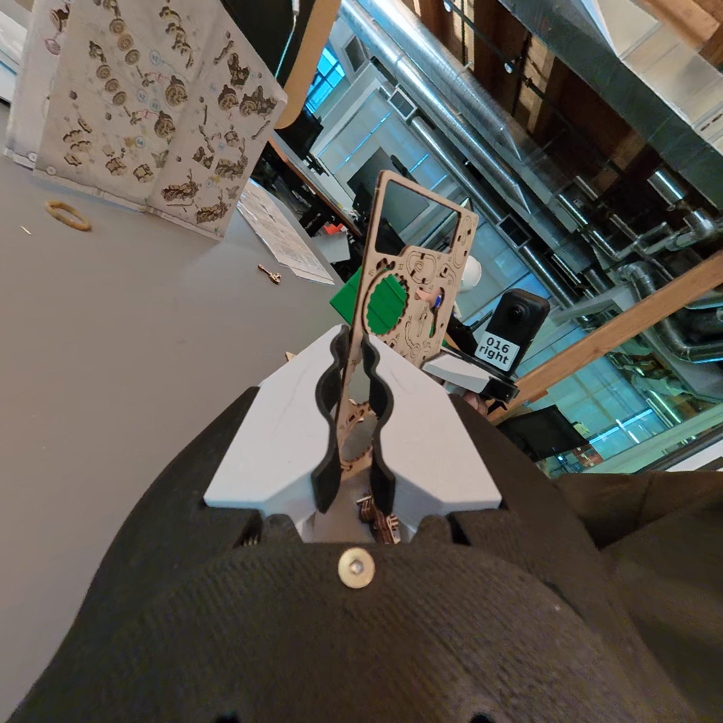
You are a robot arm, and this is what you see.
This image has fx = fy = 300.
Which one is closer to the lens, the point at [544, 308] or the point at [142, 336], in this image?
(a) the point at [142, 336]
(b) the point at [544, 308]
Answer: (a)
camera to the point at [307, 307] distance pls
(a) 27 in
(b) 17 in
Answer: (b)
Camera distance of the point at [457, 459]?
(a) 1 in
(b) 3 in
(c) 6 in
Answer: (b)
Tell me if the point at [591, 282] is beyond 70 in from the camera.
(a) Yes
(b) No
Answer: (a)
